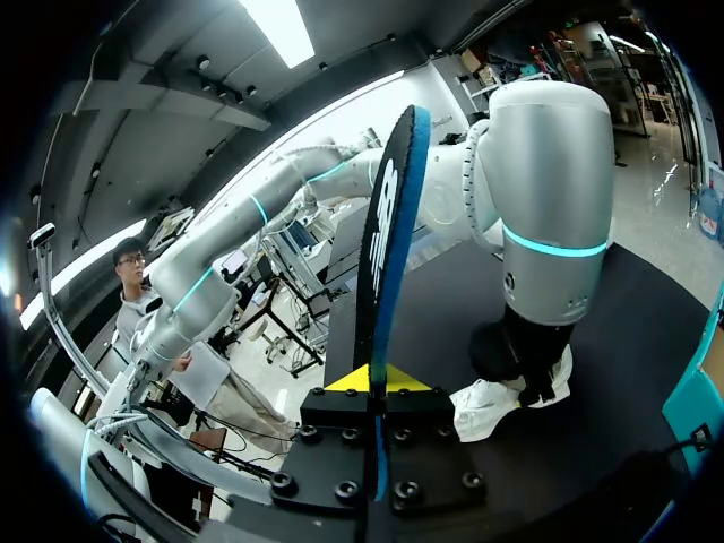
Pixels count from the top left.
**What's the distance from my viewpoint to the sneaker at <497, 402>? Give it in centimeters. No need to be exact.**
29 cm

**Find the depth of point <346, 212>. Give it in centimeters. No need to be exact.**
408 cm

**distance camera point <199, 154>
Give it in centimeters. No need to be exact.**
317 cm

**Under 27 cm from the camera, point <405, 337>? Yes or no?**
No

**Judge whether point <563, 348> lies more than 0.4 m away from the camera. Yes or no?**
No

